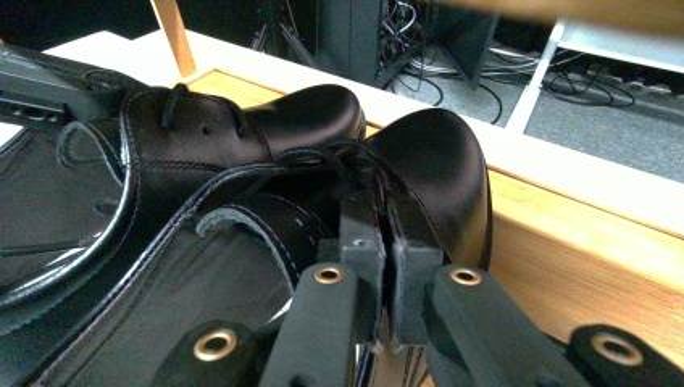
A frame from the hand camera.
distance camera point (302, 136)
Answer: 8.4 inches
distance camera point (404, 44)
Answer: 70.9 inches
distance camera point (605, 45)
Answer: 65.2 inches
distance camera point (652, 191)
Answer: 10.0 inches
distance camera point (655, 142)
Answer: 61.7 inches
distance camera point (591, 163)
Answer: 10.9 inches
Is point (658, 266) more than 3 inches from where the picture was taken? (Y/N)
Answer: Y
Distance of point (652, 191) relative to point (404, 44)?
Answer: 68.1 inches
